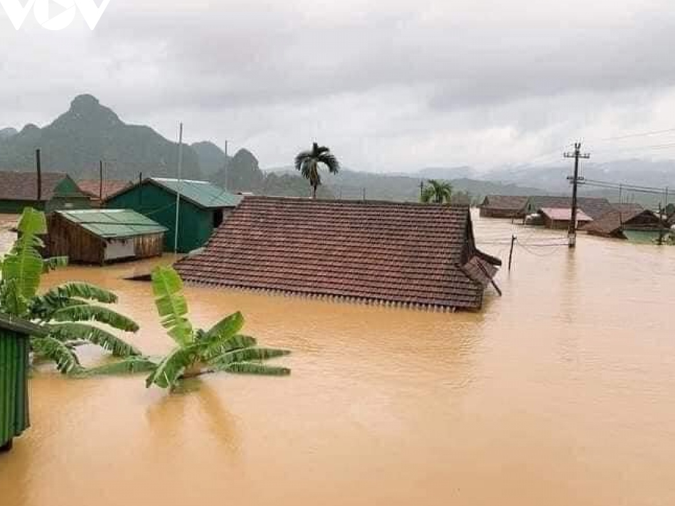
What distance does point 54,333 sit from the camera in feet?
34.4

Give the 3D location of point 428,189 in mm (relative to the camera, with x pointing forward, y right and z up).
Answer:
(53868, 8595, 6024)

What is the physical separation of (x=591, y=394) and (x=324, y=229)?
11423 mm

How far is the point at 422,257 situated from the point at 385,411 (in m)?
9.10

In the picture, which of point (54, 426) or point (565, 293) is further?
point (565, 293)

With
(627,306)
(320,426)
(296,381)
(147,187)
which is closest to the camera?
(320,426)

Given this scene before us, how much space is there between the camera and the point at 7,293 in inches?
389

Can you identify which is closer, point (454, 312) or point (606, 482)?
point (606, 482)

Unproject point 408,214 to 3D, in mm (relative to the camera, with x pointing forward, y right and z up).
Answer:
(19461, 2399, 1322)

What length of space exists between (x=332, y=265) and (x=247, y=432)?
10.4 metres

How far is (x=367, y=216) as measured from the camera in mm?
20005

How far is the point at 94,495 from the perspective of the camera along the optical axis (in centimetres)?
637

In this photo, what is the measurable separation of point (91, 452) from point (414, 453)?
13.7ft

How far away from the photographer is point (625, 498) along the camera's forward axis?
6.63 metres

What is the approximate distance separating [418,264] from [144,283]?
956cm

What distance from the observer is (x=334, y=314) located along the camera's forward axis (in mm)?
15702

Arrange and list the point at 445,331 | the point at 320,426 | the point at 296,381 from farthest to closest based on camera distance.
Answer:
the point at 445,331, the point at 296,381, the point at 320,426

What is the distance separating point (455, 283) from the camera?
16596mm

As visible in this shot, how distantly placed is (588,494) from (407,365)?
509cm

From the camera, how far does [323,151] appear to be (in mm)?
35258

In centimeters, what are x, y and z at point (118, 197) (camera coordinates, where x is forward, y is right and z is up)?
(2774, -1054, 266)

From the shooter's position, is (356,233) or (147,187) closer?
(356,233)

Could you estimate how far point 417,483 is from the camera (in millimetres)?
6813
